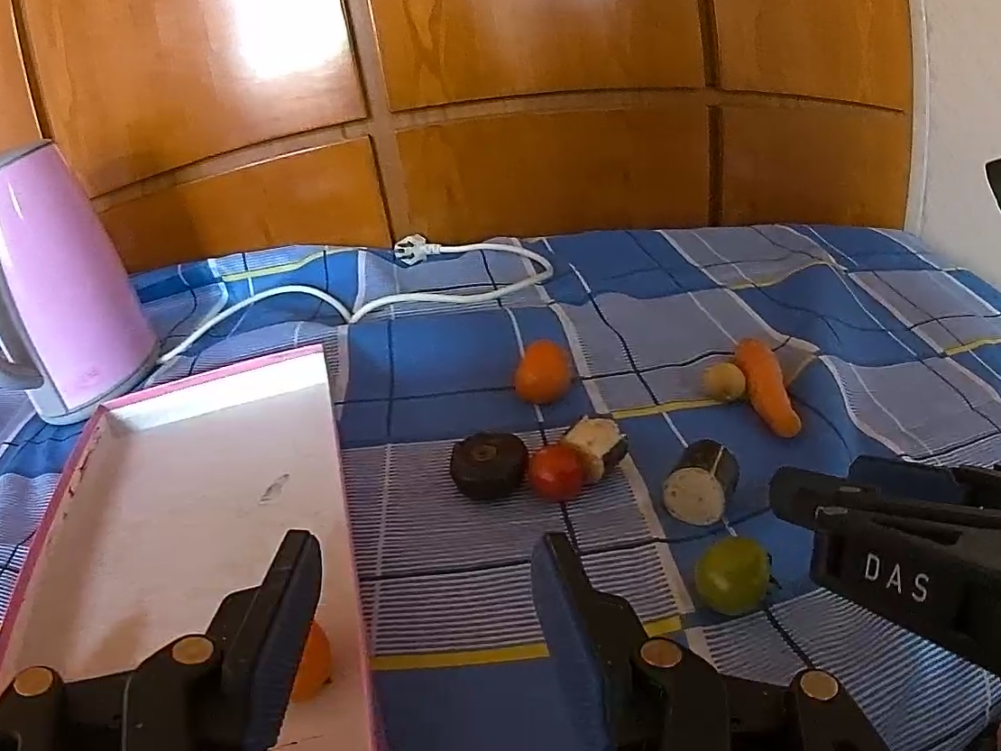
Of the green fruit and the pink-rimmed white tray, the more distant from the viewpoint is the pink-rimmed white tray.
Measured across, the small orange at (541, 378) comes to 3.5 cm.
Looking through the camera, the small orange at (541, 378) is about 33.5 cm away.
